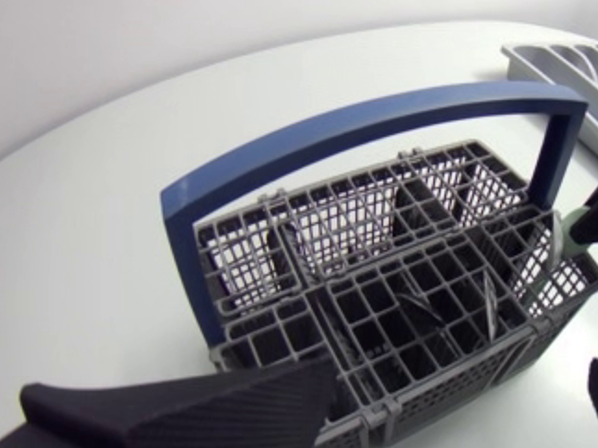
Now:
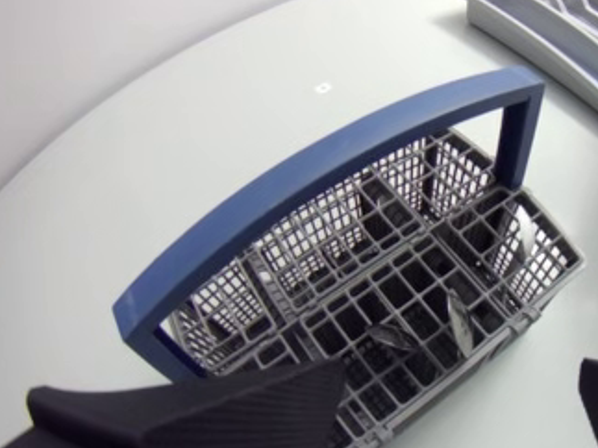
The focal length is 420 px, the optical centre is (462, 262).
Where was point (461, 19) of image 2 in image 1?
[501, 75]
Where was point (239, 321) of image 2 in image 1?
[263, 275]
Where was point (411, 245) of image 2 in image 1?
[445, 239]
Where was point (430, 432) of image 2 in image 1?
[425, 446]
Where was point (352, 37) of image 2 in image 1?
[398, 75]
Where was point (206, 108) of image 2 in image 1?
[251, 109]
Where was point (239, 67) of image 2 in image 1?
[288, 81]
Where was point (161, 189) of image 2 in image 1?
hidden
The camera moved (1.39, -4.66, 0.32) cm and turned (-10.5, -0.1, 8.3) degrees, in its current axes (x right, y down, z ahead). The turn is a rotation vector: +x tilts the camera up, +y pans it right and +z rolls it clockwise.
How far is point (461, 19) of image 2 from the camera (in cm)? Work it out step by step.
Match in image 1: (501, 75)
Lens distortion: too large to triangulate
Estimated depth ~ 55.9 cm
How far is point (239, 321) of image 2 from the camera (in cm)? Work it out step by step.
Match in image 1: (263, 275)
Lens distortion: too large to triangulate
Estimated depth ~ 20.1 cm
